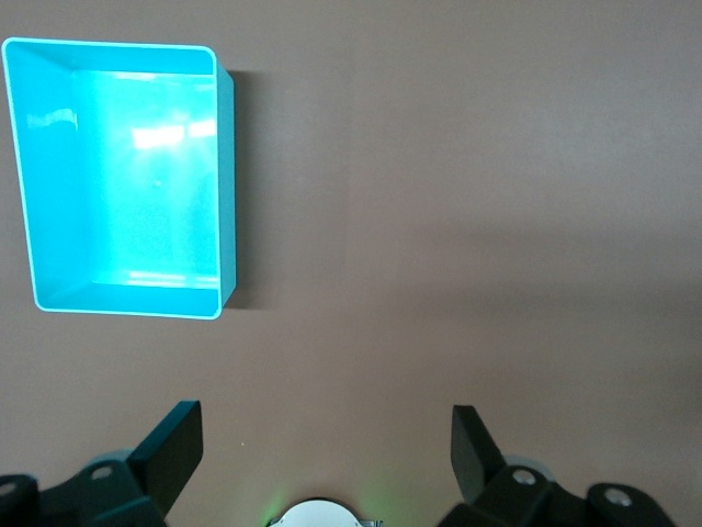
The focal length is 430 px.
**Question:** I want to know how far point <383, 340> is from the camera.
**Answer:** Approximately 0.648 metres.

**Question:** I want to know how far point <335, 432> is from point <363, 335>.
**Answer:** Approximately 0.171 metres.

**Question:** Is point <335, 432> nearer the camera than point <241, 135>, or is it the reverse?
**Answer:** Point <241, 135>.

